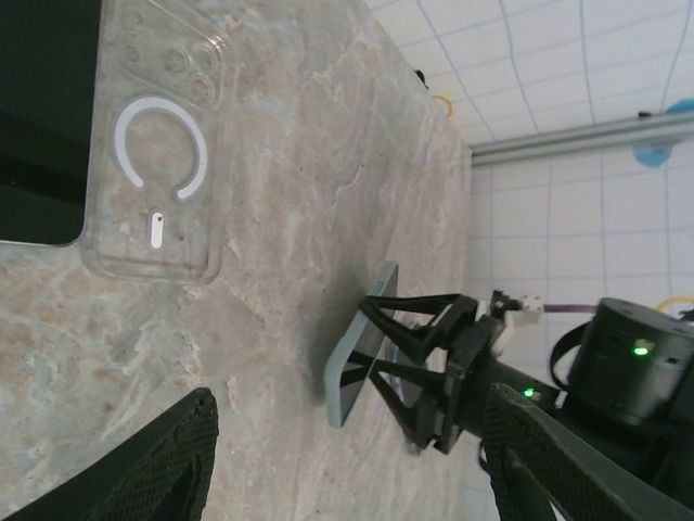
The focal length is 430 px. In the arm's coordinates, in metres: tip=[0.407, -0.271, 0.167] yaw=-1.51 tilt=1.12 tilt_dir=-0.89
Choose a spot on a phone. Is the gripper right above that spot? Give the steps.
Phone: pixel (352, 364)
Going straight down, the gripper lands at: (30, 357)
Error right in the image ~ 0.197 m
Error up in the image ~ -0.027 m
Image right, in the arm's axes = (cos(yaw), sin(yaw)) = (cos(-1.51), sin(-1.51)) = (0.061, -0.998)
Image up, in the arm's axes = (-sin(yaw), cos(yaw)) = (0.998, 0.061)
Move = error right * image right + error up * image up = 0.197 * (0.061, -0.998) + (-0.027) * (0.998, 0.061) = (-0.015, -0.198) m
Target = tip + move = (0.407, -0.271) + (-0.015, -0.198) = (0.392, -0.469) m
Distance to move = sqrt((-0.015)**2 + (-0.198)**2) = 0.199 m
Lined up (within 0.02 m)? 0.199 >= 0.02, so no
